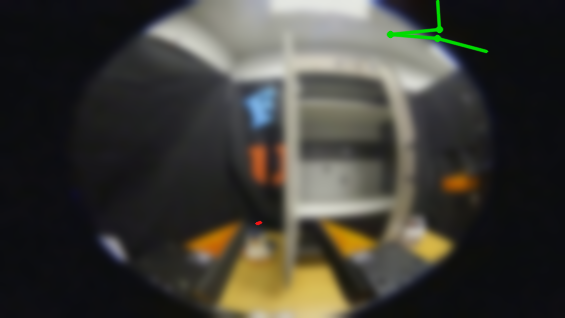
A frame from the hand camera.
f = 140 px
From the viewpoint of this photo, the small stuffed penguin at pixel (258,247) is 55.7 centimeters away.
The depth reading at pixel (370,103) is 62.4 centimeters.
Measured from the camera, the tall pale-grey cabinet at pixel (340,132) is 67.9 centimeters away.
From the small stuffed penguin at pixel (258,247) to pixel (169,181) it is 59.8 centimeters.
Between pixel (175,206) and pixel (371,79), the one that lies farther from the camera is pixel (175,206).
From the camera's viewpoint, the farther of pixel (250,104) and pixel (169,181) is pixel (250,104).
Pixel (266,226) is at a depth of 102.3 centimeters.
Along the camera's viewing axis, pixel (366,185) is 65.3 centimeters out.
